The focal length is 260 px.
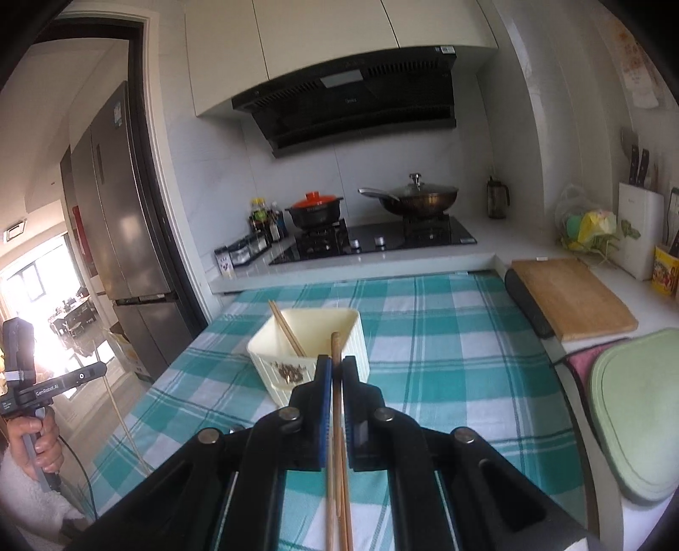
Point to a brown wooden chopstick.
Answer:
[335,352]

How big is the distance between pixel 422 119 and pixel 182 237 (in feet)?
3.64

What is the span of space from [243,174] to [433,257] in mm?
1051

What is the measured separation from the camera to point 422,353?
465 mm

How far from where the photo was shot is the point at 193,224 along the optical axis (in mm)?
892

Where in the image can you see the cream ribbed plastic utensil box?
(340,326)

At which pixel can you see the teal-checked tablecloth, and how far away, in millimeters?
(446,360), 430 millimeters

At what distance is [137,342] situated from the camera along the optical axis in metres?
1.33

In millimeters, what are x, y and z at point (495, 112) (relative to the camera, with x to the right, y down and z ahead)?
(690, -778, 761)

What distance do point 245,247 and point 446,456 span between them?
3.640 feet

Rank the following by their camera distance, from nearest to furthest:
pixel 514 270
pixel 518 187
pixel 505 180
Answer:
pixel 514 270, pixel 518 187, pixel 505 180

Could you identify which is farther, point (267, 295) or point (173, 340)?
point (173, 340)

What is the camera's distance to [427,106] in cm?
84.0

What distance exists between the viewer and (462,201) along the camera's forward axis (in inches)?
43.60

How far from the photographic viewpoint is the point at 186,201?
2.773ft

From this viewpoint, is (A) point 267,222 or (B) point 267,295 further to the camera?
(A) point 267,222

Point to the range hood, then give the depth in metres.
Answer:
[352, 100], 0.873 metres

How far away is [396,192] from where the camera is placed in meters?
0.89

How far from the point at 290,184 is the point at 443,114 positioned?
0.85m

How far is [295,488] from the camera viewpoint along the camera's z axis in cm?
27.4

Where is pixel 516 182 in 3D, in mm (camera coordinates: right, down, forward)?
(721, -441, 782)
